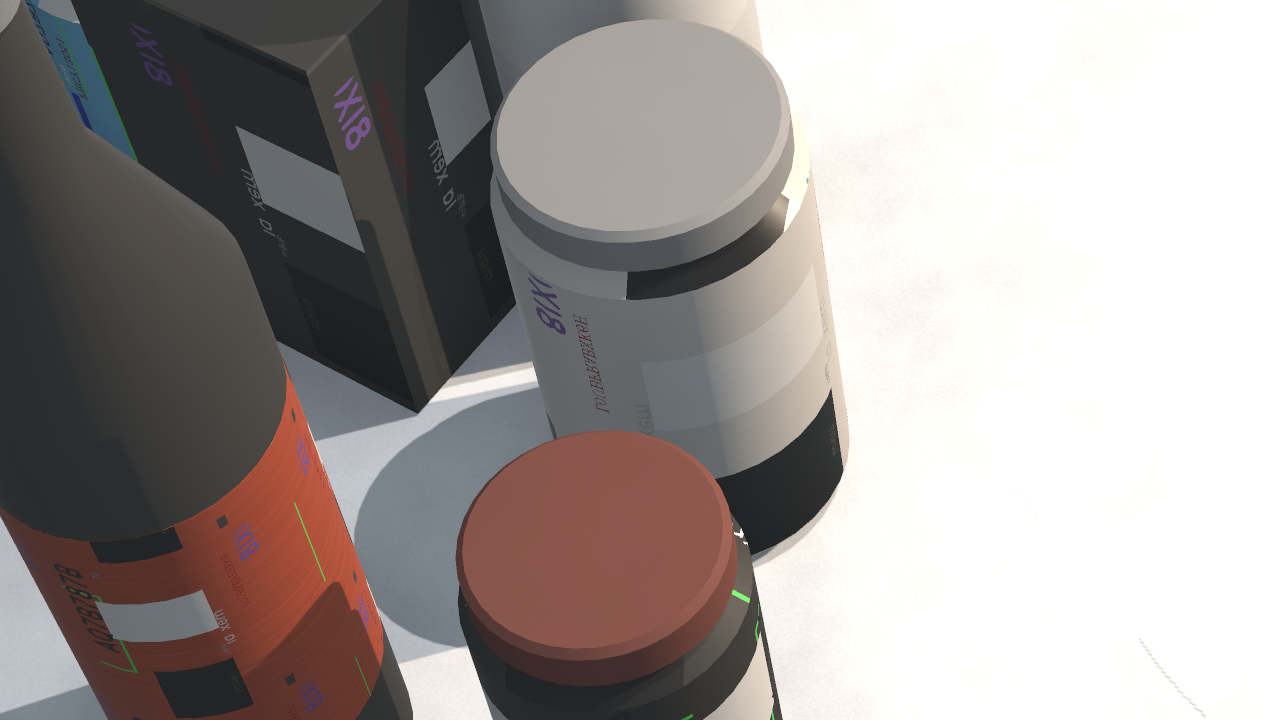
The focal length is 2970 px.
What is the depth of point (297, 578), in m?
0.722
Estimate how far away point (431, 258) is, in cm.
85.6
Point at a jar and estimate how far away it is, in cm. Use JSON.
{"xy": [612, 588], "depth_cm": 69.1}
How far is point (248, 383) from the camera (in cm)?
67.4
